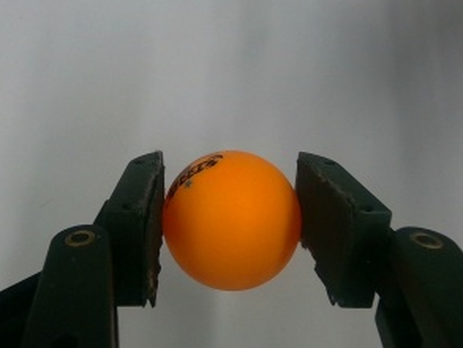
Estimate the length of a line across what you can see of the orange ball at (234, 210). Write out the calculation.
Real span ≈ 3.2 cm
Endpoints: (234, 151), (234, 290)
Span in pixels = 290 − 151 = 139 px
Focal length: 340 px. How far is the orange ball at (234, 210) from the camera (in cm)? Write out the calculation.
Depth = focal length × real span ÷ span in pixels = 340 × 3.2 ÷ 139 = 7.8 cm
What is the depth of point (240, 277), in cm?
7.6
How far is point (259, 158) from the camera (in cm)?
8.6
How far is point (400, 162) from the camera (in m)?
0.176
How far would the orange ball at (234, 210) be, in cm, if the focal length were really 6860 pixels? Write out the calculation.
Depth = focal length × real span ÷ span in pixels = 6860 × 3.2 ÷ 139 = 157.9 cm
